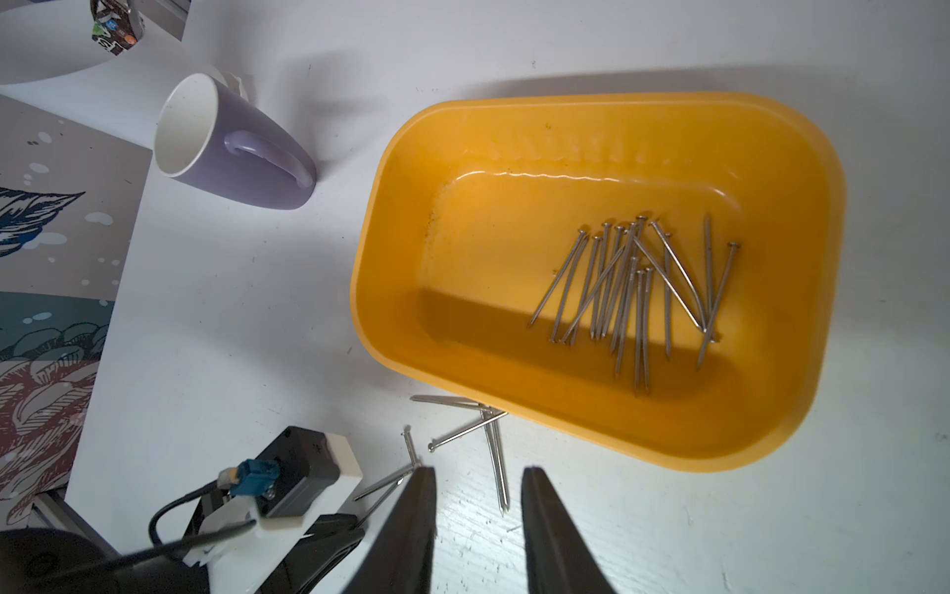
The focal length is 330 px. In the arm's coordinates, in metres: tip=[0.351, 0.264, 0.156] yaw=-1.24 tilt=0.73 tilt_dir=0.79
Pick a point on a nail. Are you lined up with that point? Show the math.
Nail: at (582, 231)
Where the gripper would land, going straight down: (537, 429)
Offset right in the picture ≈ 0.023 m
Offset up in the picture ≈ 0.114 m
Picture right, in the arm's axes = (cos(yaw), sin(yaw)) = (cos(-1.24), sin(-1.24)) = (0.325, -0.946)
Picture up, in the arm's axes = (-sin(yaw), cos(yaw)) = (0.946, 0.325)
Move = offset right * picture right + offset up * picture up = 0.023 * (0.325, -0.946) + 0.114 * (0.946, 0.325) = (0.115, 0.015) m
Goal = tip + move = (0.351, 0.264) + (0.115, 0.015) = (0.466, 0.279) m
Length of the move = sqrt(0.115^2 + 0.015^2) = 0.116 m
Lined up (within 0.02 m)? 0.116 >= 0.02, so no
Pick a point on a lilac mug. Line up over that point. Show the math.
Lilac mug: at (225, 151)
Where the gripper would land, going straight down: (537, 429)
Offset right in the picture ≈ -0.225 m
Offset up in the picture ≈ 0.175 m
Picture right, in the arm's axes = (cos(yaw), sin(yaw)) = (cos(-1.24), sin(-1.24)) = (0.325, -0.946)
Picture up, in the arm's axes = (-sin(yaw), cos(yaw)) = (0.946, 0.325)
Move = offset right * picture right + offset up * picture up = -0.225 * (0.325, -0.946) + 0.175 * (0.946, 0.325) = (0.092, 0.270) m
Goal = tip + move = (0.351, 0.264) + (0.092, 0.270) = (0.443, 0.534) m
Length of the move = sqrt(0.092^2 + 0.270^2) = 0.285 m
Lined up already (within 0.02 m)? 0.285 >= 0.02, so no
